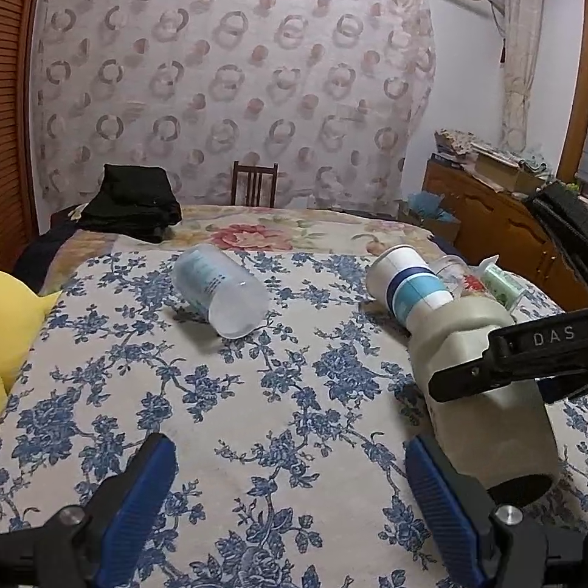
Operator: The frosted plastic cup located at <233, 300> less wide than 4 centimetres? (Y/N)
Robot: N
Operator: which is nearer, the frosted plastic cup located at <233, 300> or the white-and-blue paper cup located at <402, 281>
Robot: The frosted plastic cup
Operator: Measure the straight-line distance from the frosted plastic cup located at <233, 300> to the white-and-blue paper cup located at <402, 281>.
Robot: 15.8 centimetres
